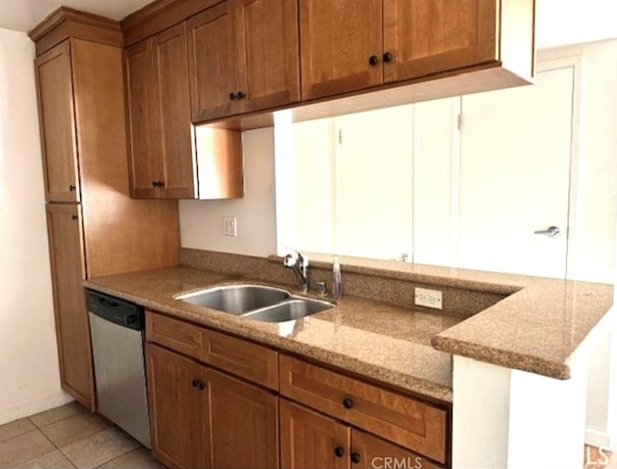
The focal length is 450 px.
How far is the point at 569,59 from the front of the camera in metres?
2.77

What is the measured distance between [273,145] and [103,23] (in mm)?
1253

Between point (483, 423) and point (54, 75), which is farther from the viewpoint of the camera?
point (54, 75)

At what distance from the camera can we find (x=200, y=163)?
2337 millimetres

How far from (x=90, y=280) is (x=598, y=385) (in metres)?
3.01

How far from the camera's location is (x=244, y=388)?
169 centimetres

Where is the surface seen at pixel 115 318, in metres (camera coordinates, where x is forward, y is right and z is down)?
(2.34, -1.01, 0.44)

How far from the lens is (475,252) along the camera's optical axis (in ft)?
10.9

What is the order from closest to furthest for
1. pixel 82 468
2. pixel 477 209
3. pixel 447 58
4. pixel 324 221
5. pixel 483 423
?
pixel 483 423, pixel 447 58, pixel 82 468, pixel 477 209, pixel 324 221

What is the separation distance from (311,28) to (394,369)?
1.26 m

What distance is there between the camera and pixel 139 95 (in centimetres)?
261

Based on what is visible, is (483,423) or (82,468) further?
(82,468)

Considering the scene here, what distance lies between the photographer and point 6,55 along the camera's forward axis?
2657 millimetres

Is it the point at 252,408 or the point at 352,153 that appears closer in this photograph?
the point at 252,408

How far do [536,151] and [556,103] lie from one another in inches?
12.6

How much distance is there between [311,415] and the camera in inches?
57.0

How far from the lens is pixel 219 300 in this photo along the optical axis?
93.0 inches

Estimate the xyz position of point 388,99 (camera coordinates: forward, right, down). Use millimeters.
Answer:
(1758, 314, -532)

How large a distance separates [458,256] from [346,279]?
64.2 inches

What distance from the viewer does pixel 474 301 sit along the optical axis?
170 centimetres

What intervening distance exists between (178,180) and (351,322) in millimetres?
1316

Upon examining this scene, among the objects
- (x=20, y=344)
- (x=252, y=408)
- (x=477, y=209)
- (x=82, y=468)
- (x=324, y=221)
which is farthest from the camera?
(x=324, y=221)

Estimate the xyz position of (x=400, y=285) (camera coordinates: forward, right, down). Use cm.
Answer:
(191, 39, 22)
